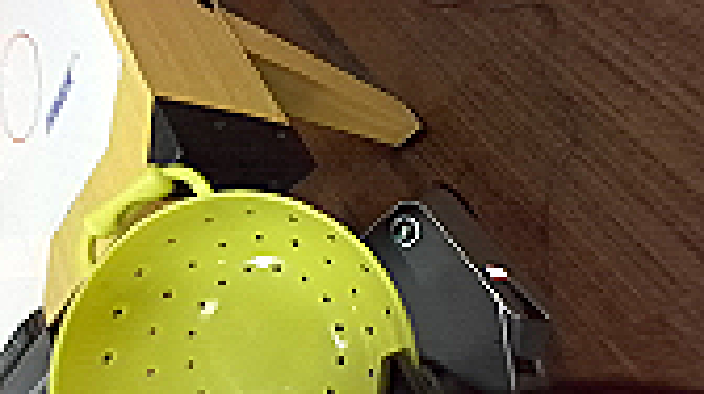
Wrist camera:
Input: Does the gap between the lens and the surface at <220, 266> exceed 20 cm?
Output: No
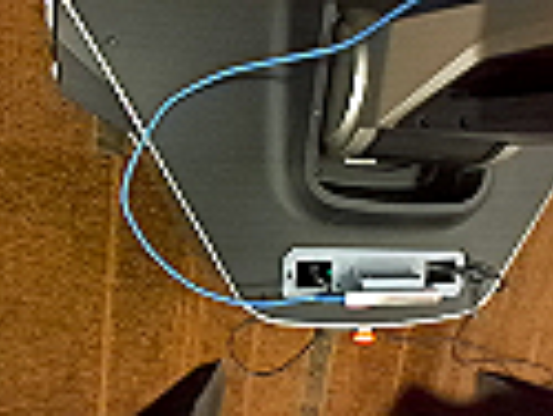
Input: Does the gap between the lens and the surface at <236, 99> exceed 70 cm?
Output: No
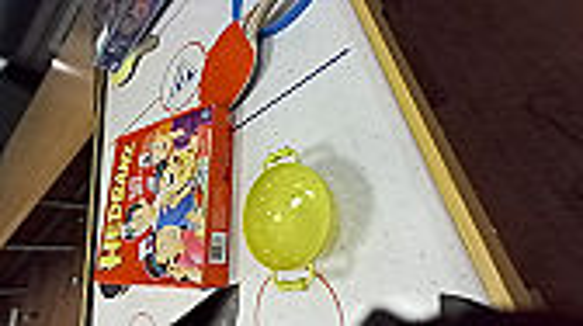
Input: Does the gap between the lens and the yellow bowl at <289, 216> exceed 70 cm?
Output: No
